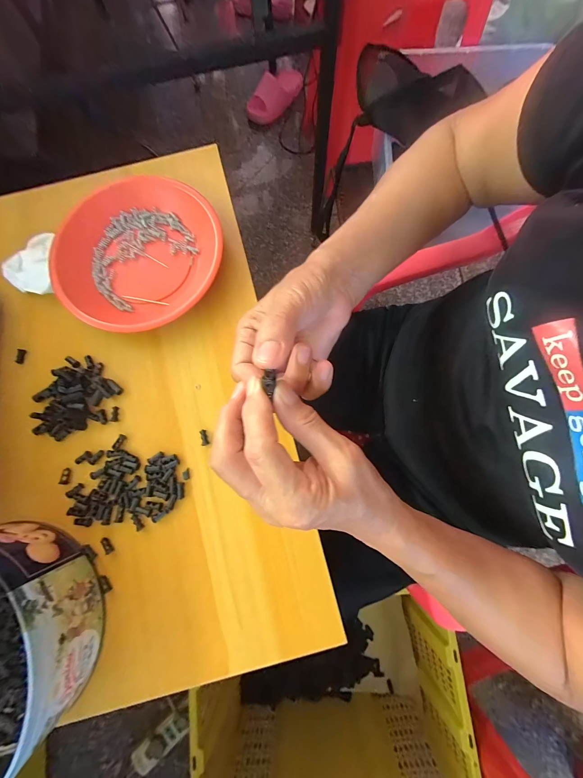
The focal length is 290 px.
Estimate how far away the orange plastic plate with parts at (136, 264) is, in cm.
34.6
